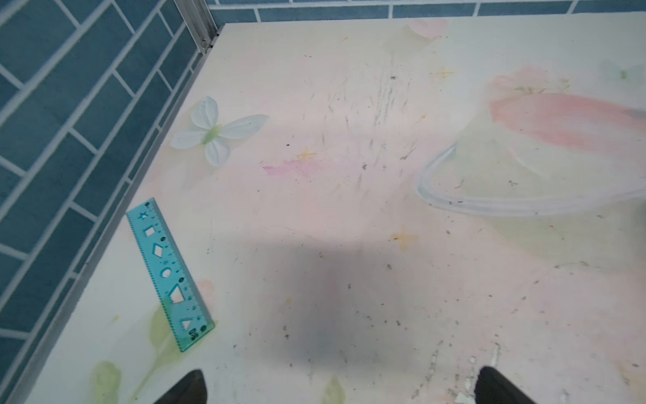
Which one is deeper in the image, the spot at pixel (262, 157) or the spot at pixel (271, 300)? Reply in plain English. Comparing the spot at pixel (262, 157) and the spot at pixel (271, 300), the more distant object is the spot at pixel (262, 157).
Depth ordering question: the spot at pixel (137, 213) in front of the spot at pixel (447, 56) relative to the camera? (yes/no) yes
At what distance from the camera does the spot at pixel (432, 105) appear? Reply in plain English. The range from the camera to the spot at pixel (432, 105) is 31.3 centimeters.
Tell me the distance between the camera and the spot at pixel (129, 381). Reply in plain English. Seen from the camera, the spot at pixel (129, 381) lies at a depth of 21.8 centimeters.
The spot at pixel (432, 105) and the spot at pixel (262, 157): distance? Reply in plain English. A straight line from the spot at pixel (432, 105) to the spot at pixel (262, 157) would be 20.3 centimeters long.
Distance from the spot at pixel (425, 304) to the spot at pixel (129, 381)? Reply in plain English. The spot at pixel (129, 381) and the spot at pixel (425, 304) sit about 23.8 centimeters from each other.
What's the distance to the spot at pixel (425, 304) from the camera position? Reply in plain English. The camera sees the spot at pixel (425, 304) at a depth of 20.9 centimeters.
